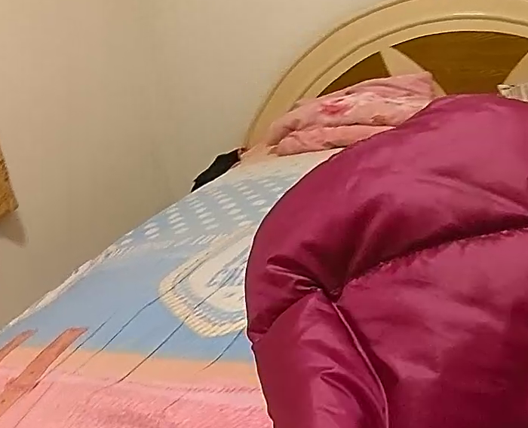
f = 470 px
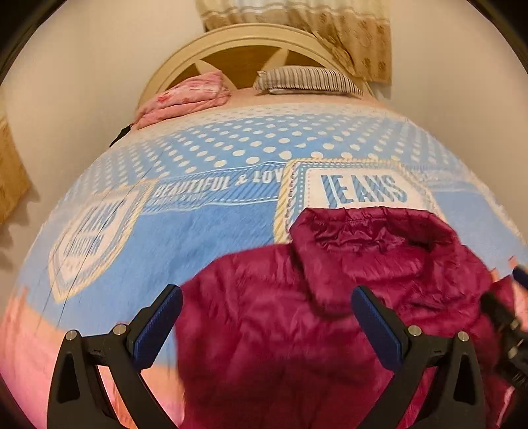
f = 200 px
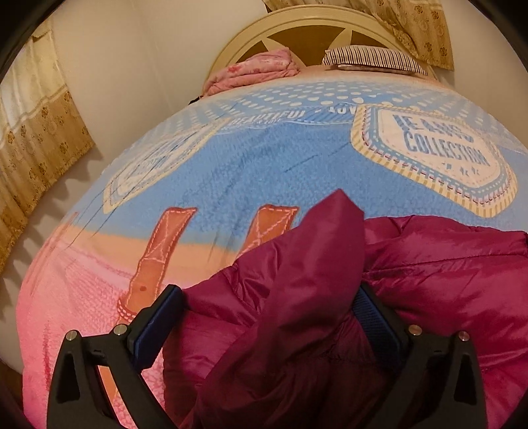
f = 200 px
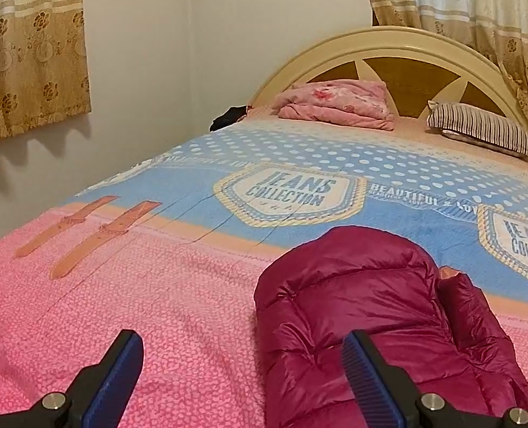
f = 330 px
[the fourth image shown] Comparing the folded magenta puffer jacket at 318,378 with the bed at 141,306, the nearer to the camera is the folded magenta puffer jacket.
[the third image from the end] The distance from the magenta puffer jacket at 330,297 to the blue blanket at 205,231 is twenty-one centimetres.
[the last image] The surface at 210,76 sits two hundred sixteen centimetres from the camera.
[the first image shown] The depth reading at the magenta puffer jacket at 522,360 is eleven centimetres.
